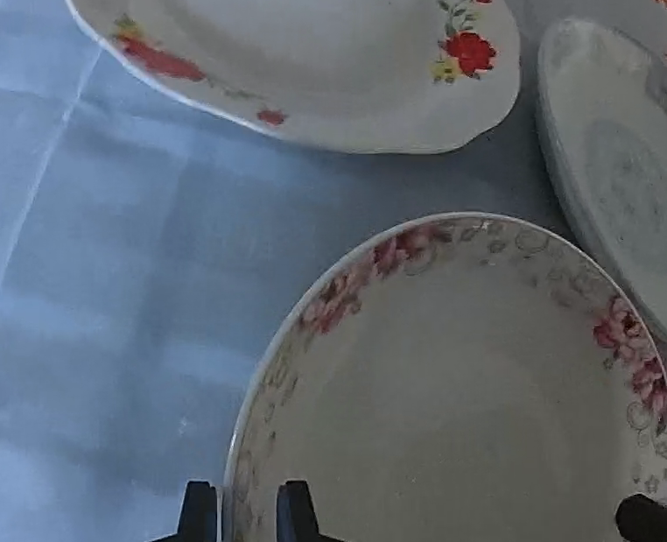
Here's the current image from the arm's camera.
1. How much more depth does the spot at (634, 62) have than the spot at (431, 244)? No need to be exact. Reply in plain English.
Something like 10 cm.
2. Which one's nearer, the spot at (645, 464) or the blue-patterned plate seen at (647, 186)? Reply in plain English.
The spot at (645, 464) is nearer the lens.
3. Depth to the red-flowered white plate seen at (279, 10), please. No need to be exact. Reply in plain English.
Looks like 20 cm.
